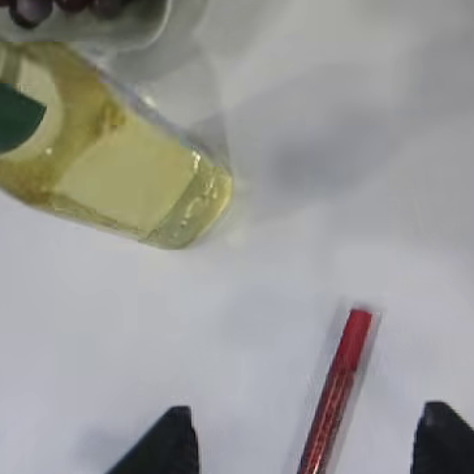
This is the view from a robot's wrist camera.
> how about the glue @ x=327, y=431, up or down from the gripper's centerline in the gripper cam?
down
> Can you tell me the distance from the gripper's fingers to the bottle @ x=72, y=145? Report lengths in millimeters. No need to be exact.
175
> Tell me whether the jaws would still fall short of the glue @ x=327, y=431 once pushed 100mm along their axis.
yes
> How far is the glue @ x=327, y=431 laterally from where the fingertips are? Report lengths in millimeters. No need to be exact.
right 16
